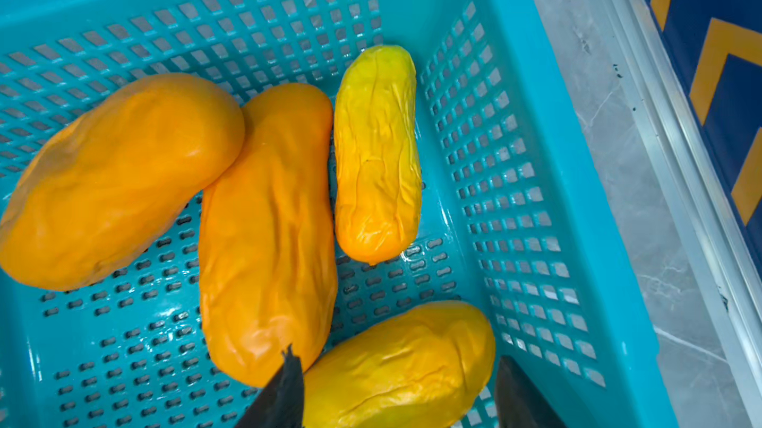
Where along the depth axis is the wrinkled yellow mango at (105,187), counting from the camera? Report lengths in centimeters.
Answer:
16.1 centimeters
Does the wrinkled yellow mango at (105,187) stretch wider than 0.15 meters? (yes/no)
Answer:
no
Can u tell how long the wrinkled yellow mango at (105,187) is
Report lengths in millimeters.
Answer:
133 millimeters
